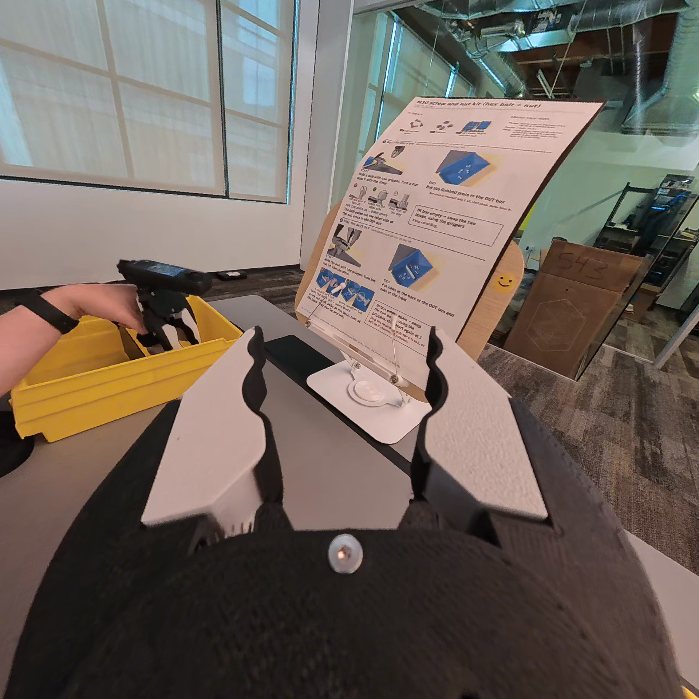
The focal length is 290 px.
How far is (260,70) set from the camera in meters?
2.660

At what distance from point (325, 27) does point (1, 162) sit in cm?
282.2

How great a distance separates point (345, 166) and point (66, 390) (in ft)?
11.934

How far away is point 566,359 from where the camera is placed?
2.316 meters

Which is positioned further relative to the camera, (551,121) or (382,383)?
(382,383)

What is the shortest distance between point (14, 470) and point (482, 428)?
1.770 feet

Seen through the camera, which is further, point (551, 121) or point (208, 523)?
point (551, 121)

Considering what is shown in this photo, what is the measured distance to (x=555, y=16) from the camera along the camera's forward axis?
2876mm

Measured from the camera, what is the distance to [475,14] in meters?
2.783

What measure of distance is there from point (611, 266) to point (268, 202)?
3.097 m

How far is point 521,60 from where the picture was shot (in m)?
4.076

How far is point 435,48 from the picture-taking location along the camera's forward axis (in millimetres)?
3869

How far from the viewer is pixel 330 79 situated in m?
2.839

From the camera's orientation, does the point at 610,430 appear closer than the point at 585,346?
Yes

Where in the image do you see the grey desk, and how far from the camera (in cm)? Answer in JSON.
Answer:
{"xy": [332, 454], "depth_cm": 45.5}

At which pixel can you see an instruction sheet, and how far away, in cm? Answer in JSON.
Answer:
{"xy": [435, 212], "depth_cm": 40.5}

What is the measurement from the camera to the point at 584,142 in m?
4.949

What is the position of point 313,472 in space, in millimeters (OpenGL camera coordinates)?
(-52, -177, -422)

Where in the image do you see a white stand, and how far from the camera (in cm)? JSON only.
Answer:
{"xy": [363, 401], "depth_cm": 56.3}

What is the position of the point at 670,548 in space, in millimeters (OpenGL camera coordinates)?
(1311, -813, -1198)
